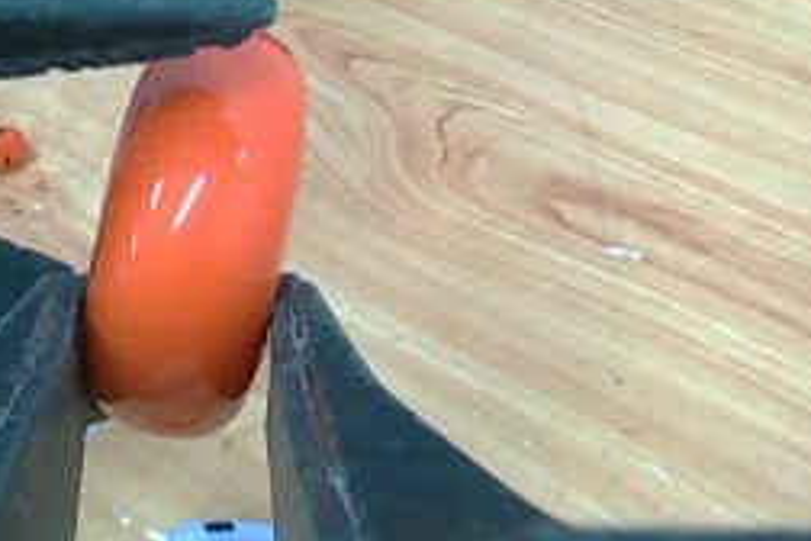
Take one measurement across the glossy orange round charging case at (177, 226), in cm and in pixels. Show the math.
Physical span: about 1.9 cm
Endpoints: (105, 211), (284, 249)
Span in pixels = sqrt((284 - 105)^2 + (249 - 211)^2) = 183 px
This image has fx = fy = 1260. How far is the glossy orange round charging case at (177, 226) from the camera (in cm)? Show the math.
Distance = focal length * physical span / span in pixels = 1260 * 1.9 / 183 = 13.1 cm
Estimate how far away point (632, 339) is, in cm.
34.1
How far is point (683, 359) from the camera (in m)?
0.34
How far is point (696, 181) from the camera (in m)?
0.37
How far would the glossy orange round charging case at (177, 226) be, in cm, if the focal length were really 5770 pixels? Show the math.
Distance = focal length * physical span / span in pixels = 5770 * 1.9 / 183 = 59.9 cm
